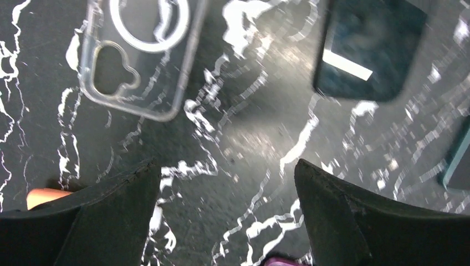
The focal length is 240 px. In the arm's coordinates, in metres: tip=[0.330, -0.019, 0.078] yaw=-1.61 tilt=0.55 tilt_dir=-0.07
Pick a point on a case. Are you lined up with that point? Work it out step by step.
Case: at (149, 27)
Where the gripper would land: (226, 133)
Offset right in the image ~ -0.056 m
Offset up in the image ~ 0.084 m
Image right, in the arm's axes = (cos(yaw), sin(yaw)) = (cos(-1.61), sin(-1.61)) = (-0.039, -0.999)
Image up, in the arm's axes = (-sin(yaw), cos(yaw)) = (0.999, -0.039)
Move = offset right * image right + offset up * image up = -0.056 * (-0.039, -0.999) + 0.084 * (0.999, -0.039) = (0.086, 0.053) m
New position = tip + move = (0.330, -0.019) + (0.086, 0.053) = (0.416, 0.034) m
Length of the move = sqrt(0.086**2 + 0.053**2) = 0.101 m
Lined up (within 0.02 m)? 0.101 >= 0.02, so no
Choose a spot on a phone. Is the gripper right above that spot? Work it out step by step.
Phone: at (374, 27)
Where the gripper would land: (226, 133)
Offset right in the image ~ 0.108 m
Offset up in the image ~ 0.084 m
Image right, in the arm's axes = (cos(yaw), sin(yaw)) = (cos(-1.61), sin(-1.61)) = (-0.039, -0.999)
Image up, in the arm's axes = (-sin(yaw), cos(yaw)) = (0.999, -0.039)
Move = offset right * image right + offset up * image up = 0.108 * (-0.039, -0.999) + 0.084 * (0.999, -0.039) = (0.080, -0.111) m
New position = tip + move = (0.330, -0.019) + (0.080, -0.111) = (0.410, -0.130) m
Length of the move = sqrt(0.080**2 + (-0.111)**2) = 0.137 m
Lined up (within 0.02 m)? 0.137 >= 0.02, so no
